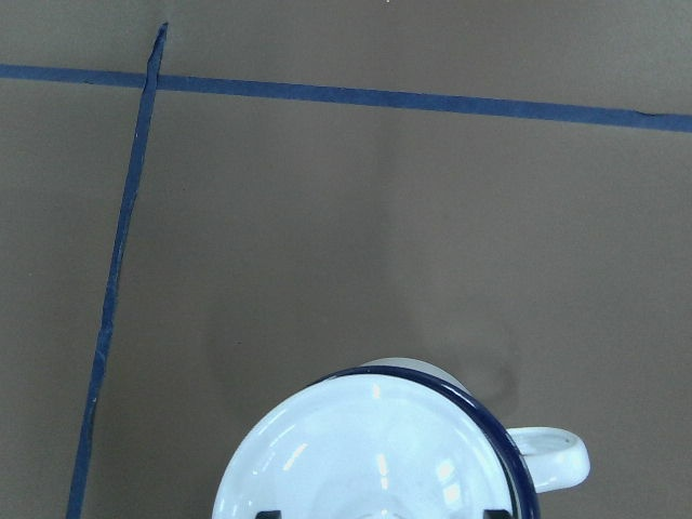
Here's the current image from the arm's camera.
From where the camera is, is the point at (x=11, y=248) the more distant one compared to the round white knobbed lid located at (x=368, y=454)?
Yes.
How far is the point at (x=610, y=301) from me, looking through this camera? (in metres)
Somewhere near 0.277 m.
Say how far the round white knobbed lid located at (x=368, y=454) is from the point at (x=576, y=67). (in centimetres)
Best guess: 24.6 cm.
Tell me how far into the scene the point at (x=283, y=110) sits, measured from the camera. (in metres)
It's 0.317 m away.
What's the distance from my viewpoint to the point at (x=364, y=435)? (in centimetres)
The depth is 18.1 cm.
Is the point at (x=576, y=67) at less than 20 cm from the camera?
No.
